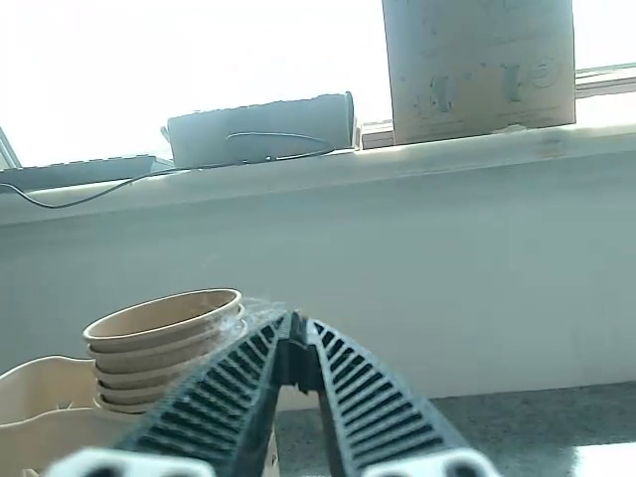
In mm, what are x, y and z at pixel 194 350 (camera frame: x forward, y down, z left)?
(194, 48, 58)

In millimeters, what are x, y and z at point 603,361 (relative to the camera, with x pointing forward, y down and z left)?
(465, 126, -283)

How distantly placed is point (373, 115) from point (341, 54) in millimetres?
126

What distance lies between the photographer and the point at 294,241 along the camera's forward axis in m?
0.48

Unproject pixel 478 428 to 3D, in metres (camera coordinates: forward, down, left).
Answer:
(0.414, 0.175, -0.137)

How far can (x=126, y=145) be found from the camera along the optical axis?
873 millimetres

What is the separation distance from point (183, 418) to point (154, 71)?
2.837ft

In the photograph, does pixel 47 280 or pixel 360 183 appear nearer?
pixel 360 183

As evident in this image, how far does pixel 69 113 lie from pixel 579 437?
94.7cm

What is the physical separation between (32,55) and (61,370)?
0.79m

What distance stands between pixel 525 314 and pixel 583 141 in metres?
0.18

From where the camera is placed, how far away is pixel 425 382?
0.48 m

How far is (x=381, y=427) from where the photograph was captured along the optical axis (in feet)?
0.28

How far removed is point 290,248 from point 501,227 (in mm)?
219

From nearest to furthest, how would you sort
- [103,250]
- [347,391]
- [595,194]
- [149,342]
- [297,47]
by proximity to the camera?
[347,391] < [149,342] < [595,194] < [103,250] < [297,47]

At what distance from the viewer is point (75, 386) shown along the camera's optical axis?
268 mm

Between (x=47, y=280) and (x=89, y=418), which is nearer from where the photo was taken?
(x=89, y=418)

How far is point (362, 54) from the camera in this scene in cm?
81.4

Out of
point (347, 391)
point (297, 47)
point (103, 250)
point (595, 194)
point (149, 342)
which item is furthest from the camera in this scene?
point (297, 47)

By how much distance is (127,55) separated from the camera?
0.81 m

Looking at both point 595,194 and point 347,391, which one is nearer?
point 347,391

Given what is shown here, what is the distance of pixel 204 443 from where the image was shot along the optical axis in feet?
0.27

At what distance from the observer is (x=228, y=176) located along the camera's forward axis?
45.5cm
